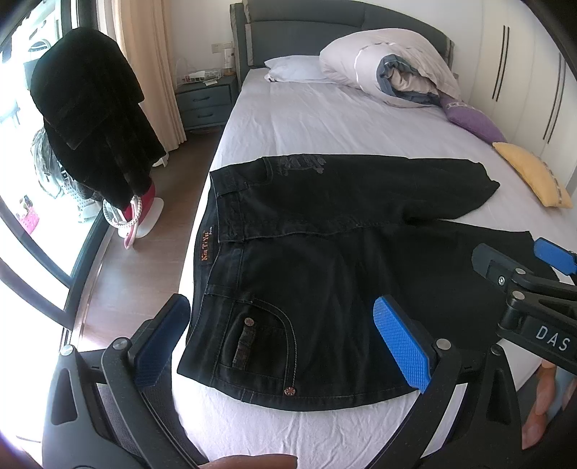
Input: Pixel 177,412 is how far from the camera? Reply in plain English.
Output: About 7.2 inches.
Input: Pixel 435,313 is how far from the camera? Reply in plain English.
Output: About 10.1 inches.
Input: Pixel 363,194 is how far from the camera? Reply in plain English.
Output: About 15.9 inches.
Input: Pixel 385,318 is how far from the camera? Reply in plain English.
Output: About 3.8 inches.
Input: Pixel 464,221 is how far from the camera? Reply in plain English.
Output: About 15.3 inches.
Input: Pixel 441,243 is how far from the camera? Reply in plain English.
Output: About 13.2 inches.
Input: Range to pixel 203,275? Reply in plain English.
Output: The depth is 11.3 inches.
